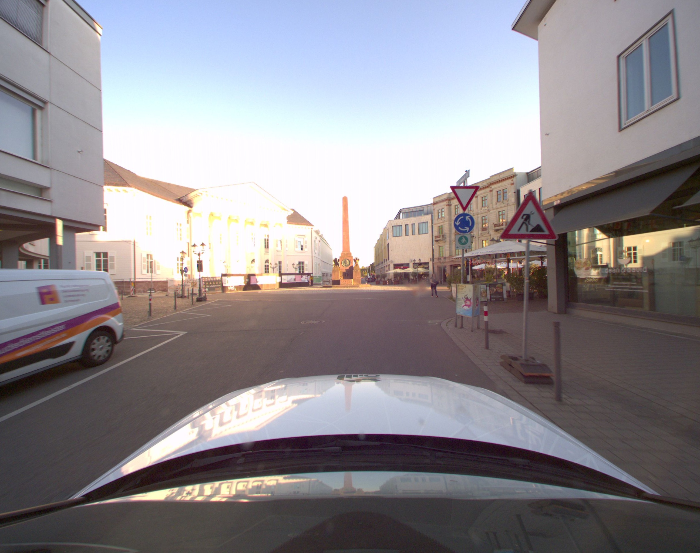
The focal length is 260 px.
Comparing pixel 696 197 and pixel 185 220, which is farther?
pixel 185 220

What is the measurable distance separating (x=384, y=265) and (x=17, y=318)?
72049 millimetres

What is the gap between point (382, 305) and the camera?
13.3m

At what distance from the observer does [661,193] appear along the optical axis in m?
5.78

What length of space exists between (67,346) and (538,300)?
640 inches

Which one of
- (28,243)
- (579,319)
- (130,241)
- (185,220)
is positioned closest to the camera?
(579,319)

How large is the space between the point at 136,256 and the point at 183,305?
80.9 ft

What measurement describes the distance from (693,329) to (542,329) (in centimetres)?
282

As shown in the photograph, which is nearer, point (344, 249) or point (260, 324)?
point (260, 324)

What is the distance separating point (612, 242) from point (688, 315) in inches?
1927

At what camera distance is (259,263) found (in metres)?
47.0

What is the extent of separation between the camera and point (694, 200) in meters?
4.79

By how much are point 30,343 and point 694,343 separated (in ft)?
38.0

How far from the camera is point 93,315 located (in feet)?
15.8

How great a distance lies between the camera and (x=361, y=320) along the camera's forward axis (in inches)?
348

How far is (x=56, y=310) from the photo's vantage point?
13.7ft

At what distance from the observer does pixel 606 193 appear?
25.4 feet

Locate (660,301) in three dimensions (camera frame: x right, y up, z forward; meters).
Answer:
(14.18, -1.22, 12.15)

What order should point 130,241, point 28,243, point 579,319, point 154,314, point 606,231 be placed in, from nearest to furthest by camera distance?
point 579,319, point 606,231, point 154,314, point 28,243, point 130,241

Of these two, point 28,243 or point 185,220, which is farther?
point 185,220

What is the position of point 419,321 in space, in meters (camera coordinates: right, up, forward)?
(2.09, -1.49, 8.51)

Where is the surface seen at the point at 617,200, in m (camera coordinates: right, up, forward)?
(7.05, 1.98, 7.04)

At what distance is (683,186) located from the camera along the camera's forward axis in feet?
20.9
